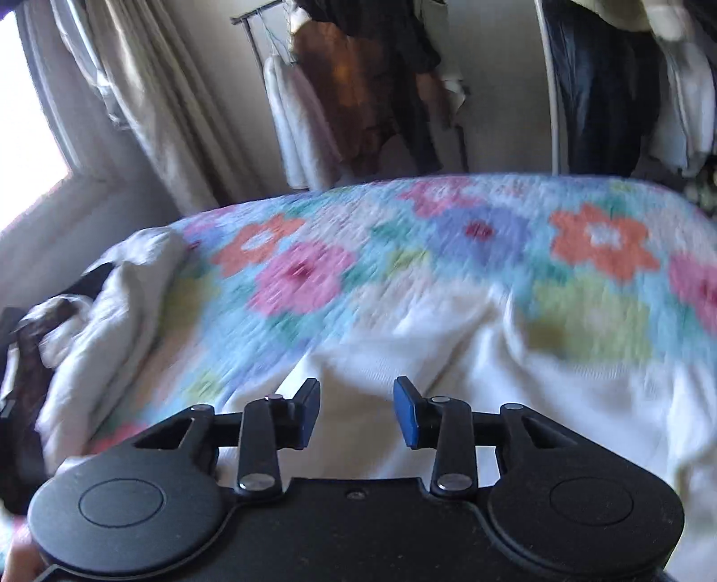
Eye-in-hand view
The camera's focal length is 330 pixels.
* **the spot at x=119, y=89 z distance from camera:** 30.0 inches
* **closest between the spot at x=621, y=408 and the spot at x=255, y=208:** the spot at x=621, y=408
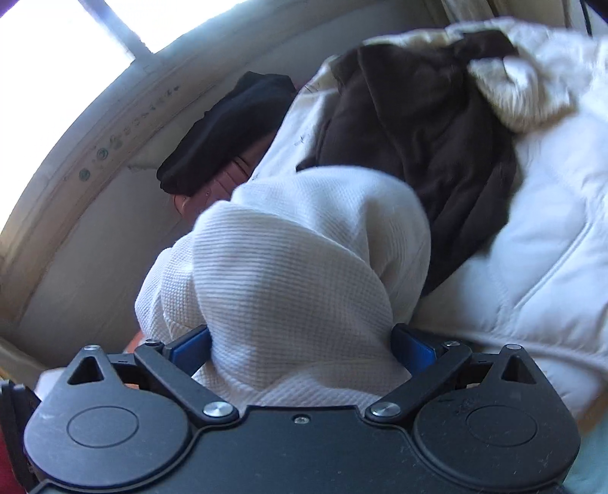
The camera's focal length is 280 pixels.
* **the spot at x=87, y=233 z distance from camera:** 23.7 inches
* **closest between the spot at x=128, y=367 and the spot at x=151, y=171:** the spot at x=128, y=367
